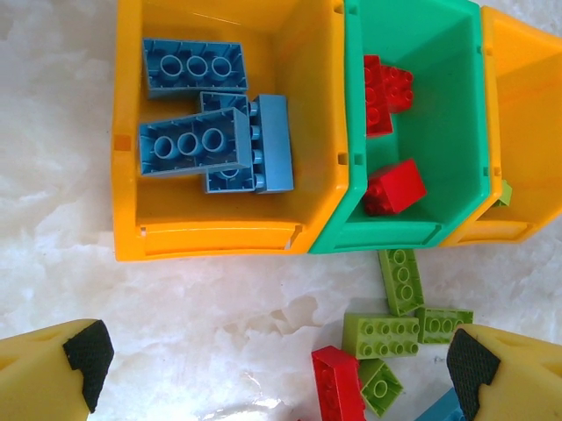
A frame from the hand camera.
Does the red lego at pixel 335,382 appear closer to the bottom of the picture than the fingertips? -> Yes.
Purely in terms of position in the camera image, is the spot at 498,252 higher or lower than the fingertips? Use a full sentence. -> In the camera image, the spot at 498,252 appears higher than the fingertips.
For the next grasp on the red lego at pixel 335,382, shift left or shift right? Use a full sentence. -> To line up with the red lego at pixel 335,382, the gripper must shift right.
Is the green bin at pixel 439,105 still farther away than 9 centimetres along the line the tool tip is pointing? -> yes
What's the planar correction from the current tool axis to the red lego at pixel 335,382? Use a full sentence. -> The in-plane displacement from the gripper axis to the red lego at pixel 335,382 amounts to 4.1 centimetres right and 14.2 centimetres down.
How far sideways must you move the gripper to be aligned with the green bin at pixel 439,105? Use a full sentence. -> The arm's lateral step to align the jaws with the green bin at pixel 439,105 is 12.8 centimetres right.
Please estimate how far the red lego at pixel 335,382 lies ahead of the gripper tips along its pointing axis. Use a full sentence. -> The along-axis distance from the fingertips to the red lego at pixel 335,382 works out to 9.6 centimetres.
